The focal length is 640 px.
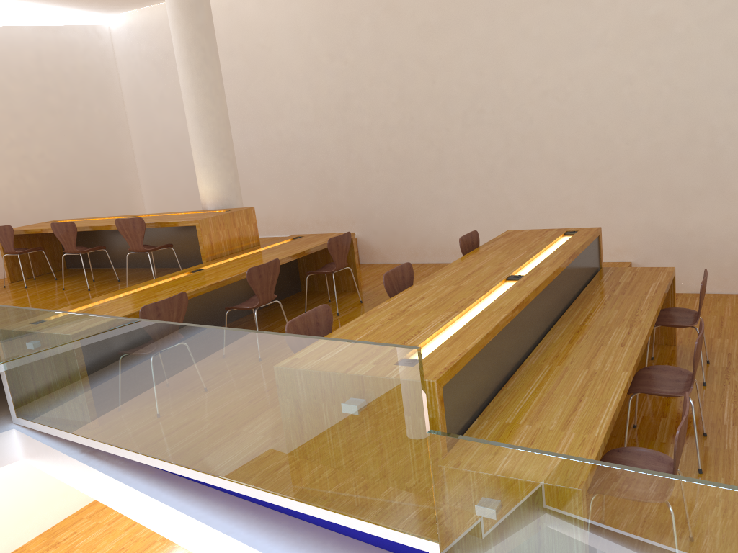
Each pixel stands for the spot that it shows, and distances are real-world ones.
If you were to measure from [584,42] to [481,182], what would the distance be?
1690mm

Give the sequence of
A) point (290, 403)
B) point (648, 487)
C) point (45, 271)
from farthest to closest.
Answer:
point (45, 271) > point (290, 403) > point (648, 487)

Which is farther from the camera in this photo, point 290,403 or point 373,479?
point 290,403

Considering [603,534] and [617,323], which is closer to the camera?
[603,534]

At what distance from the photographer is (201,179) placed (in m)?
6.55

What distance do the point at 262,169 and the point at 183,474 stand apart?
564 centimetres

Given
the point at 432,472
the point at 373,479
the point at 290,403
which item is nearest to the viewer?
the point at 432,472

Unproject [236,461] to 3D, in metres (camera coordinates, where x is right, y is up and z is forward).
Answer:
(-0.62, -0.86, 2.98)

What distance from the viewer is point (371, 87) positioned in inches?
286

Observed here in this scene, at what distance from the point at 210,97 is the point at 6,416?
11.5 ft

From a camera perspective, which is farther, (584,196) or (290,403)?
(584,196)

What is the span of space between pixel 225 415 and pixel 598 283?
2.90m

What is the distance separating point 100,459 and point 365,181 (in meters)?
4.69

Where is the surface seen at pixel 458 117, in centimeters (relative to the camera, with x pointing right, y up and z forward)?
(96, 171, 684)

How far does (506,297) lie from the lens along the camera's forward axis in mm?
3368

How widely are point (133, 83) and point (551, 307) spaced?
7.51 metres

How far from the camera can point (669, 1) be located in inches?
222

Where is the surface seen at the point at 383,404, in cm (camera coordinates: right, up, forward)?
(5, -48, 239)

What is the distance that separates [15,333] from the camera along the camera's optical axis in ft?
12.9

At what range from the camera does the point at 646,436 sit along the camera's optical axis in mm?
3589

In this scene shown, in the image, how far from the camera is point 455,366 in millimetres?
2528

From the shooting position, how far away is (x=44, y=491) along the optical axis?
8.26 metres

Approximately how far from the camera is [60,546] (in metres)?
7.88
